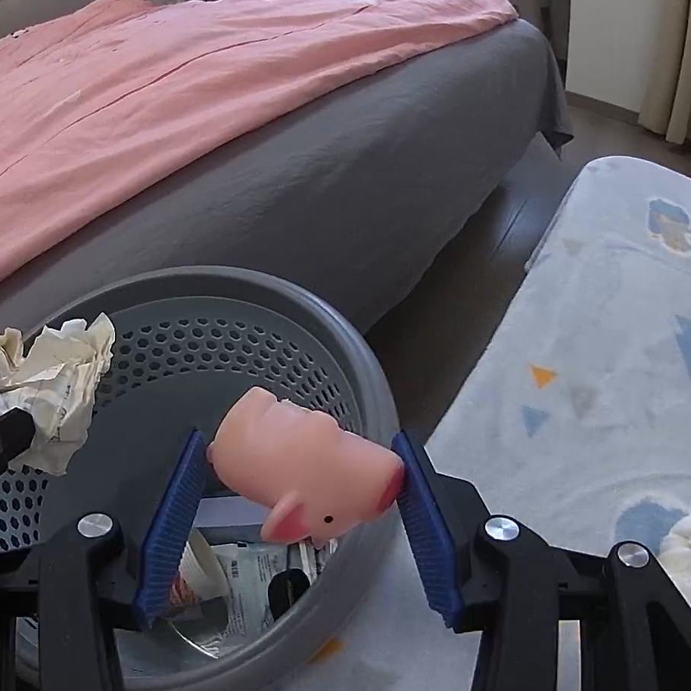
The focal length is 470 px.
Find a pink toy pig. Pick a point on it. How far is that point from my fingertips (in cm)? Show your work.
Where the fingertips would meet: at (303, 449), depth ≈ 12.9 cm
Pink toy pig: at (321, 478), depth ≈ 10.3 cm
Forward = object depth − fingertip depth = 10.3 − 12.9 = -2.6 cm
Right of the fingertips ≈ 0.4 cm
Down from the fingertips ≈ 0.0 cm
Straight-line distance = √(forward² + right² + down²) = √((-2.6)² + 0.4² + 0.0²) = 2.6 cm
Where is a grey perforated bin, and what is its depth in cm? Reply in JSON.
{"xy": [203, 335], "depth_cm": 33.0}
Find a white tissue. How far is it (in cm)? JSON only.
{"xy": [52, 380], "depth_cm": 17.5}
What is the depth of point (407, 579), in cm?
16.7
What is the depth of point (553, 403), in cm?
21.3
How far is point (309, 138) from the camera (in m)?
0.434
